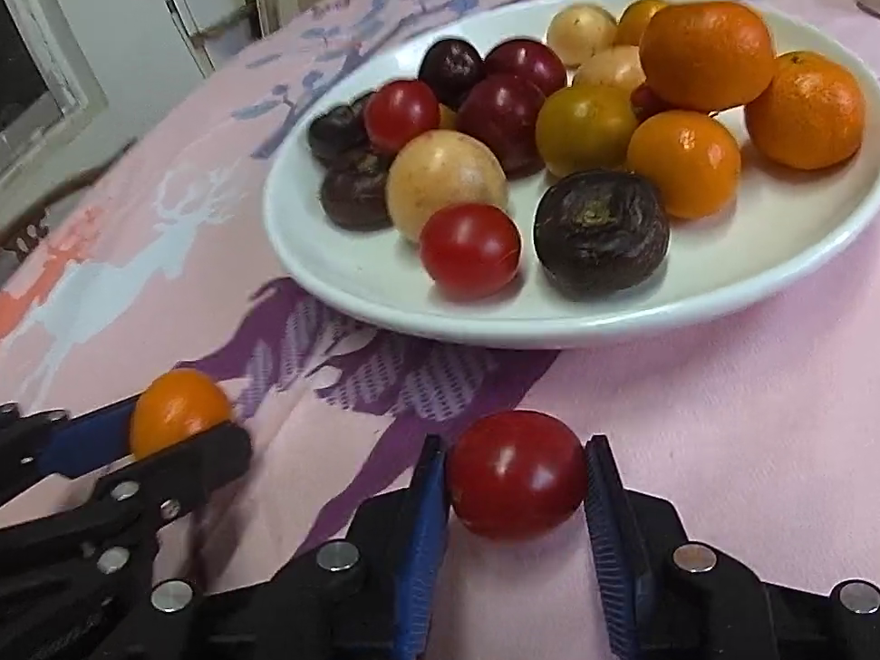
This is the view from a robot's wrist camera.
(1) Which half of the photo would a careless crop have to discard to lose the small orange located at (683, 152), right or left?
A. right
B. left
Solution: A.
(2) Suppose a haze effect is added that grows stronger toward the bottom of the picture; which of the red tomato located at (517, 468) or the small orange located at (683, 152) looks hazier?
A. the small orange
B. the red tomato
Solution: B.
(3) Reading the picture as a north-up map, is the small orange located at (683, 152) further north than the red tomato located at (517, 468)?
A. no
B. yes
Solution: B.
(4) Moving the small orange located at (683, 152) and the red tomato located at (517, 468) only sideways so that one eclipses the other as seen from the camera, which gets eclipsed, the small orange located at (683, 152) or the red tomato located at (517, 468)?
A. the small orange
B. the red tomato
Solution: A.
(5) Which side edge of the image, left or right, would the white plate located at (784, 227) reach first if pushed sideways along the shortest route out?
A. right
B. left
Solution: A.
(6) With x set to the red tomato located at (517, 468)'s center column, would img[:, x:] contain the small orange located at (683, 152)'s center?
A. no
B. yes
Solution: B.
